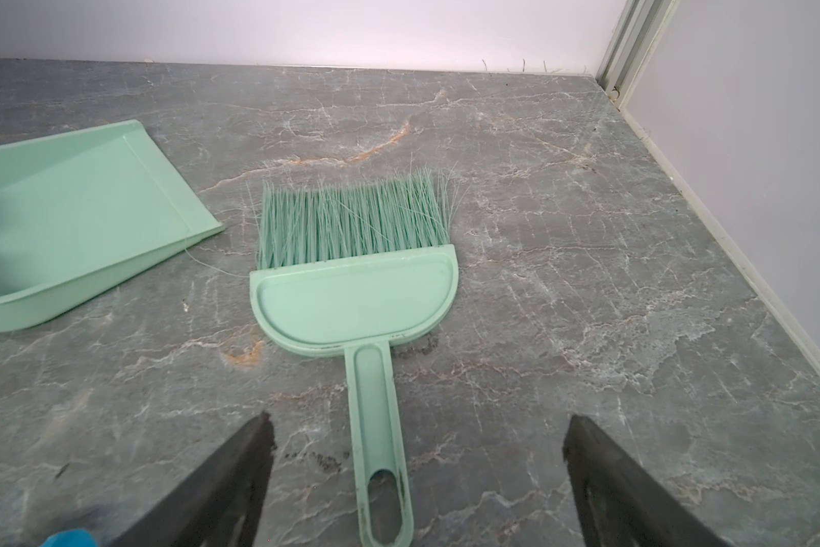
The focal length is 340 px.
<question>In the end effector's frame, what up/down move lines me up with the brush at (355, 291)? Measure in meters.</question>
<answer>0.026 metres down</answer>
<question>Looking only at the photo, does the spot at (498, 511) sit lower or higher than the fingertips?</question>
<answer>lower</answer>
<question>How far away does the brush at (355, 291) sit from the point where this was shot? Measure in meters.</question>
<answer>~0.198 metres</answer>
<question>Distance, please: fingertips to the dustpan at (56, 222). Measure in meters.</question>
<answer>~0.274 metres</answer>
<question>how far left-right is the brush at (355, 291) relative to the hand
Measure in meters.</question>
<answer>0.034 metres to the left</answer>
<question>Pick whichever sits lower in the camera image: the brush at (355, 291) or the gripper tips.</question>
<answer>the gripper tips</answer>
